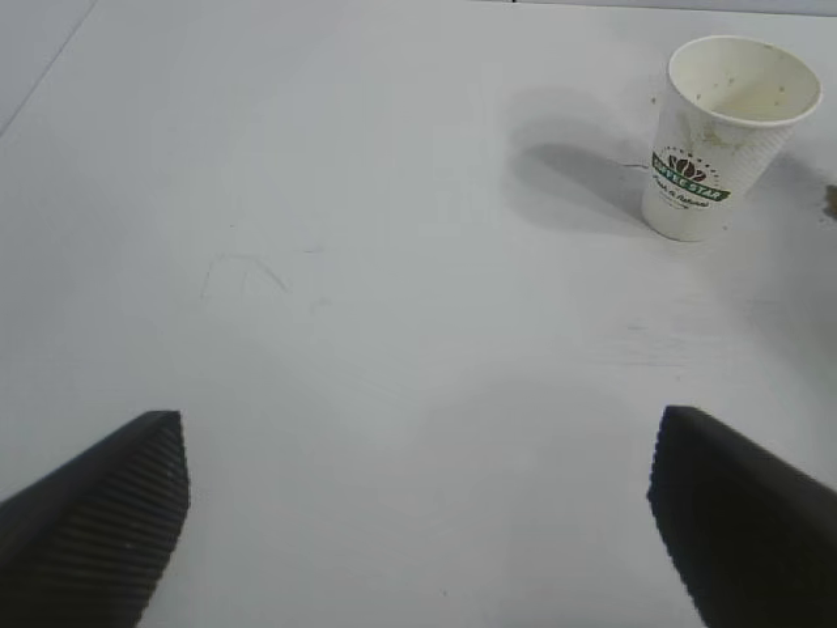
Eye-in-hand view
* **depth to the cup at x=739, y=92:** 0.45 m
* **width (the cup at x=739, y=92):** 0.08 m
